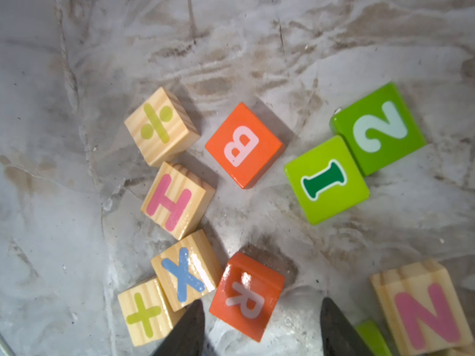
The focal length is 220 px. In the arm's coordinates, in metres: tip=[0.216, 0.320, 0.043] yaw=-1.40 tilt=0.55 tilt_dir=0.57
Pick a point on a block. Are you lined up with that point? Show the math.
Block: at (416, 293)
Going straight down, the gripper lands at: (270, 297)
Offset right in the image: about 0.063 m
Offset up in the image: about 0.006 m
Image right, in the arm's axes = (cos(yaw), sin(yaw)) = (cos(-1.40), sin(-1.40)) = (0.170, -0.985)
Image up, in the arm's axes = (-sin(yaw), cos(yaw)) = (0.985, 0.170)
Move = offset right * image right + offset up * image up = 0.063 * (0.170, -0.985) + 0.006 * (0.985, 0.170) = (0.017, -0.061) m
Target = tip + move = (0.216, 0.320) + (0.017, -0.061) = (0.233, 0.259) m
Length of the move = sqrt(0.017^2 + (-0.061)^2) = 0.063 m
Lined up (within 0.02 m)? 0.063 >= 0.02, so no
